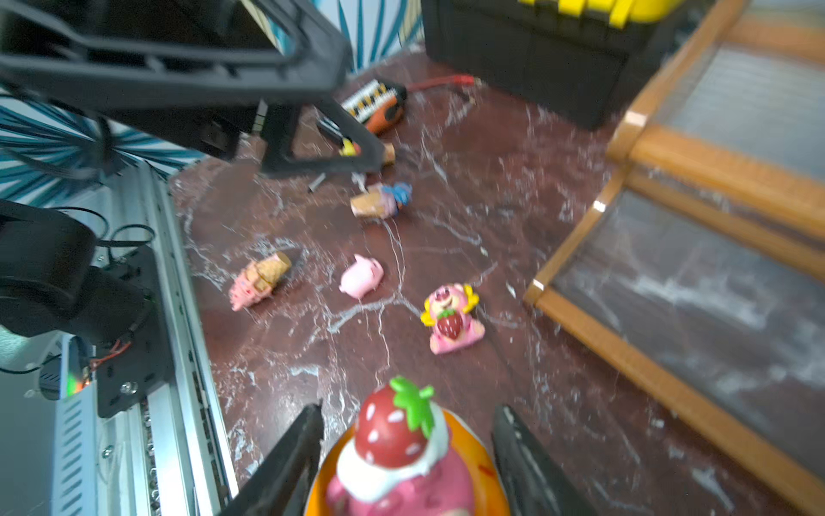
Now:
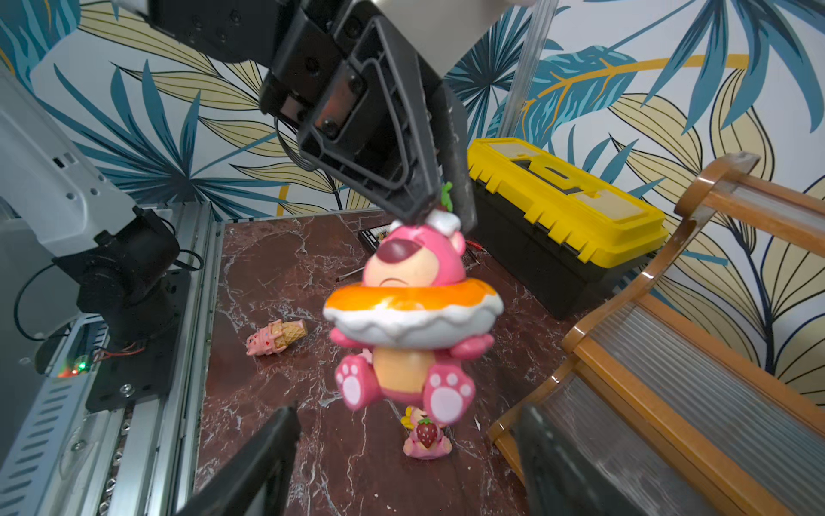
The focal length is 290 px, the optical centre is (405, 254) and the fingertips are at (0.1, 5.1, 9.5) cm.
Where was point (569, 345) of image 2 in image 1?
[621, 149]
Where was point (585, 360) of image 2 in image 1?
[644, 161]
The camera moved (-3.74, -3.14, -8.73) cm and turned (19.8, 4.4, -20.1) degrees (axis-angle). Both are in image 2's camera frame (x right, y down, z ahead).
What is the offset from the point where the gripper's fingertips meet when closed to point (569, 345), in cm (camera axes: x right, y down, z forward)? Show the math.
Same point in image 1: (621, 149)
Lens distortion: small, but non-square pixels can throw off triangulation
Estimated depth ≈ 25.9 cm
Right of the camera ≈ 14.8 cm
Down from the camera ≈ 7.6 cm
From the fingertips = (right, down, depth) - fingertips = (14.8, 7.6, 25.9) - (0.1, 5.1, 9.5) = (14.7, 2.5, 16.4) cm
Would the fingertips close on that exact spot? no
